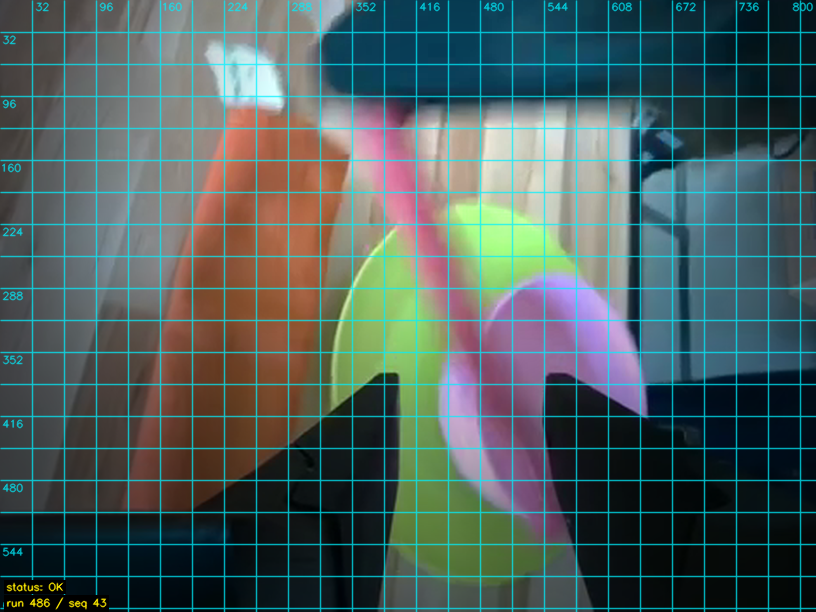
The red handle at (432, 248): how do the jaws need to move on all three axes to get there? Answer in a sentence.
You'd move 1.0 cm left, 2.8 cm up and 1.1 cm forward.
